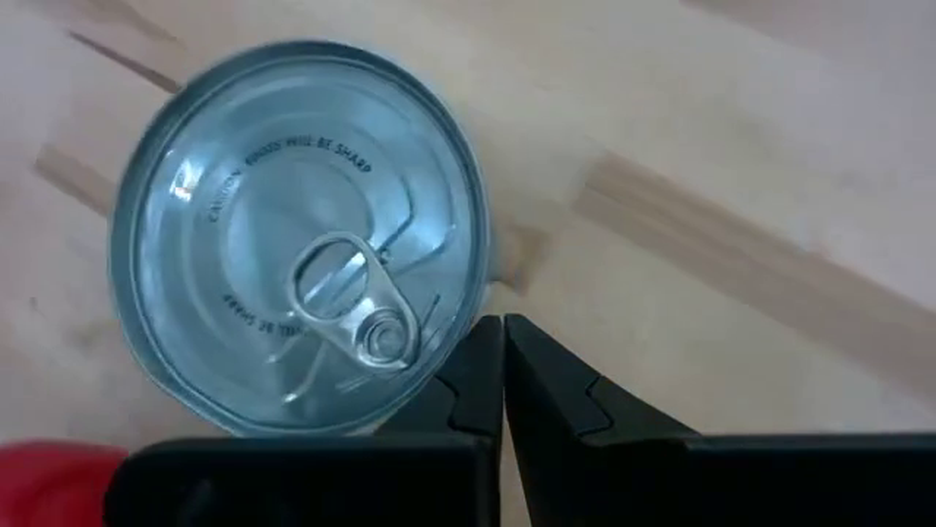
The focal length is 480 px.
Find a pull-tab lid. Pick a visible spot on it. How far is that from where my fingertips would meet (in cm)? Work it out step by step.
Where the fingertips would meet: pixel (511, 340), depth ≈ 10.9 cm
Pull-tab lid: pixel (300, 226), depth ≈ 11.8 cm
Forward = object depth − fingertip depth = 11.8 − 10.9 = 0.9 cm
Right of the fingertips ≈ -5.1 cm
Down from the fingertips ≈ -2.7 cm
Straight-line distance = √(forward² + right² + down²) = √(0.9² + (-5.1)² + (-2.7)²) = 5.8 cm
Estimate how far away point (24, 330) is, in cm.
15.0
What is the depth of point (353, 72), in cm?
11.6
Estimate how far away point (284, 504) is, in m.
0.035
